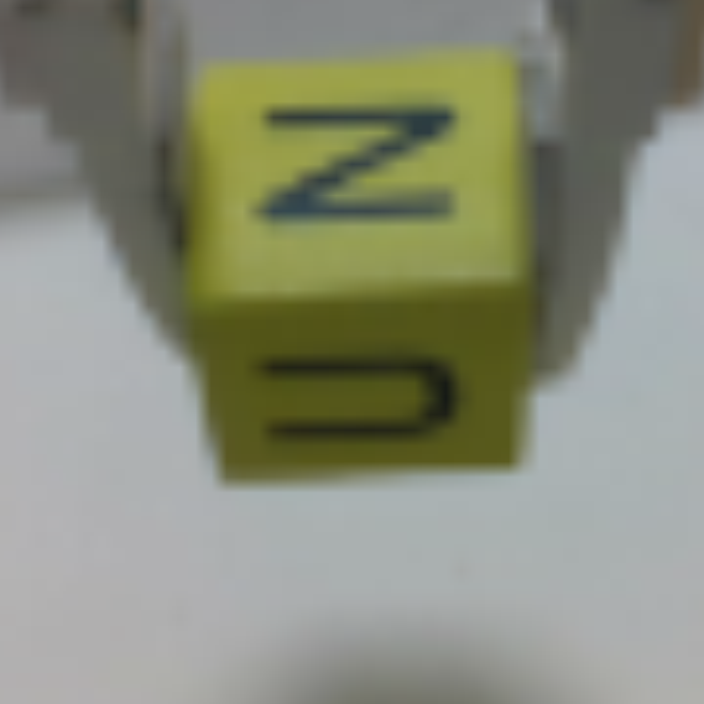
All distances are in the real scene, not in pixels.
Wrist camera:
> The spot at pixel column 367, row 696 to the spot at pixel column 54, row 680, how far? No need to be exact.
0.04 meters
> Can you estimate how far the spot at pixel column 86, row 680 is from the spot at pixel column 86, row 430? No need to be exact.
0.05 meters
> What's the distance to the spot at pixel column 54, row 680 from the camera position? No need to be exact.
0.22 meters
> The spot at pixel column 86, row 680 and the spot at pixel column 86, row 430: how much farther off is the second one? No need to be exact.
0.03 meters
